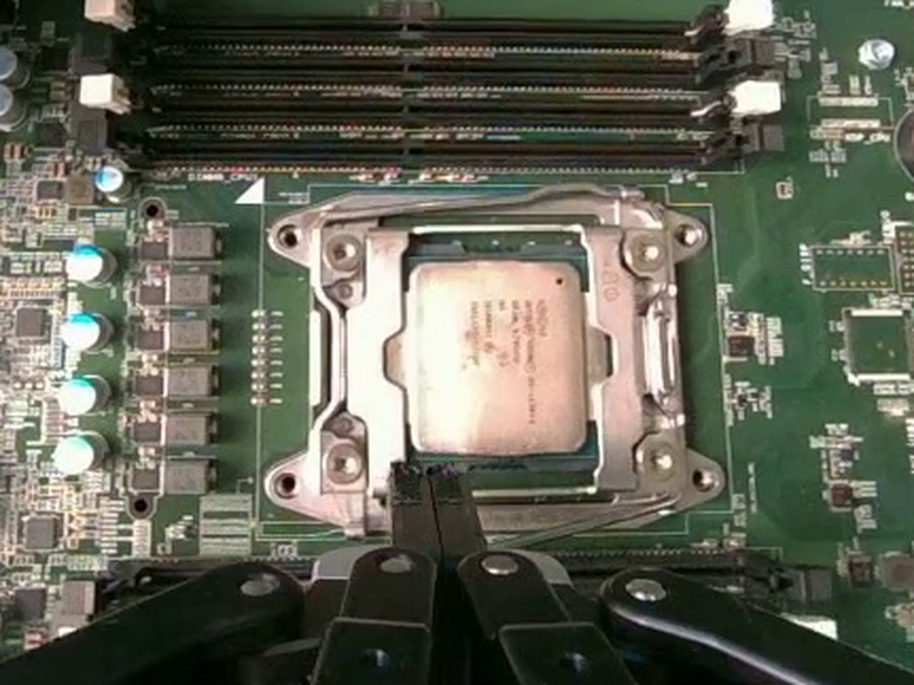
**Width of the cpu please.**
41 millimeters

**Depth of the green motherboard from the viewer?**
196 millimeters

